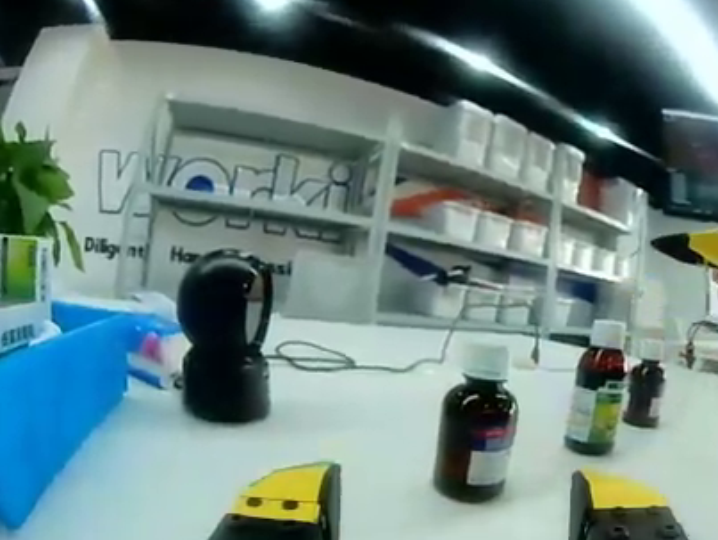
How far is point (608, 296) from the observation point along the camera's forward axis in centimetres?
214.8

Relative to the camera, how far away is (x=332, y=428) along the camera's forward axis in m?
0.324

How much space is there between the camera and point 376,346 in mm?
803

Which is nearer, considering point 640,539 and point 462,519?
point 640,539

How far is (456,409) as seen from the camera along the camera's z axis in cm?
21.8

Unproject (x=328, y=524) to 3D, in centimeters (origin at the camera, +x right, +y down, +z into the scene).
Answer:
(-1.2, 6.8, 8.6)

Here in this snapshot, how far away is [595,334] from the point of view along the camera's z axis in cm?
28.6

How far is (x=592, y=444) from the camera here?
0.261 metres

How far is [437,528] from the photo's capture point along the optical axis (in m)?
0.176

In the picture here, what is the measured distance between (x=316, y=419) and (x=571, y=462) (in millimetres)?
240

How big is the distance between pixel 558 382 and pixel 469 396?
0.438 m

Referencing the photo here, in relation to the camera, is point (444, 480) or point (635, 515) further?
point (444, 480)

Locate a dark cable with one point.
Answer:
[339, 362]

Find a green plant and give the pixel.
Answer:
(0, 180)

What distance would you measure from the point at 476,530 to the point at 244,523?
0.161 m

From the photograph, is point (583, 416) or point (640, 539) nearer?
point (640, 539)

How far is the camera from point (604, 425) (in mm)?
258

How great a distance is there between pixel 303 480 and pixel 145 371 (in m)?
0.370

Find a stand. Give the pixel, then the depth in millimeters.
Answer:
(225, 337), 313 millimeters

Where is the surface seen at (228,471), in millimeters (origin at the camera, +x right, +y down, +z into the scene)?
(-96, 131, 223)
